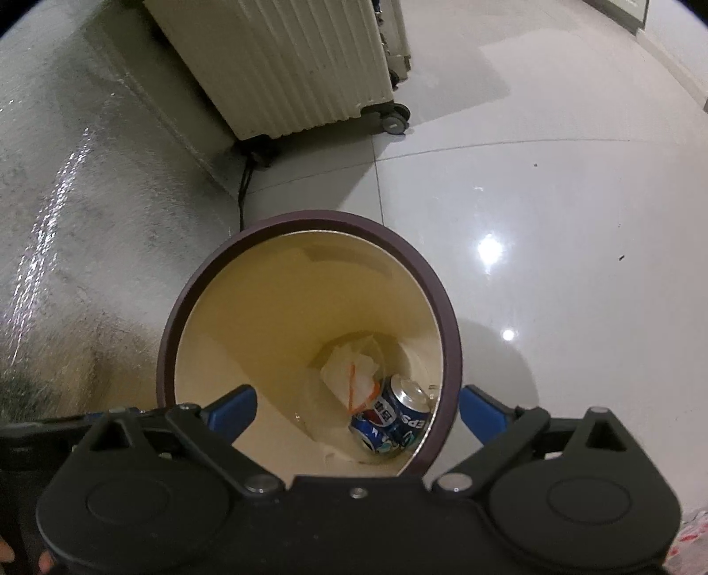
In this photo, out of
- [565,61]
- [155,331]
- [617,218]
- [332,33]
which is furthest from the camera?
[565,61]

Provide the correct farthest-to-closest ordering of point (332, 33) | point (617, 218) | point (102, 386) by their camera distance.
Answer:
point (617, 218) > point (332, 33) > point (102, 386)

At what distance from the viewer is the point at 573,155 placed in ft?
1.625

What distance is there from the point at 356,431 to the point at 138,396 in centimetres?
26.4

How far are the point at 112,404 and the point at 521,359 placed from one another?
503mm

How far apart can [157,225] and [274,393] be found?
268 mm

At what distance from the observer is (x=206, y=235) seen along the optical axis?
47.1 centimetres

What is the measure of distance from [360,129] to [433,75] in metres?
0.271

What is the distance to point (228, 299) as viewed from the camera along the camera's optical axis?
287 millimetres

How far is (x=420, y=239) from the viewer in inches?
20.08

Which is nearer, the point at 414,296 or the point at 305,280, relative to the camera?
the point at 414,296

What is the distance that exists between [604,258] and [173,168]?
0.687m

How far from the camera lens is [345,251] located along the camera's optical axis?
0.277 metres

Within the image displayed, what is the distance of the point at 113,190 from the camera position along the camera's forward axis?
0.284 metres

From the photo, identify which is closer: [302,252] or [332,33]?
[302,252]

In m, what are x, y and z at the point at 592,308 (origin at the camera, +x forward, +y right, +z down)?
(0.407, 0.346, 0.000)

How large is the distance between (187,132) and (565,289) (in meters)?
0.652

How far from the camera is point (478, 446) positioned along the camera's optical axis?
15.30 inches

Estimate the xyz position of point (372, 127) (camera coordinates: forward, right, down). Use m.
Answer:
(0.621, 0.022, -0.380)

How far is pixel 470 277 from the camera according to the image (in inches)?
18.53

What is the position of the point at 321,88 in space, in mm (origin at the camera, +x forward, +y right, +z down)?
(494, -73, -395)

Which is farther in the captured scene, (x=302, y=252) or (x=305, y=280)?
(x=305, y=280)

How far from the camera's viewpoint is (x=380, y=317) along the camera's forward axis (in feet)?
1.284
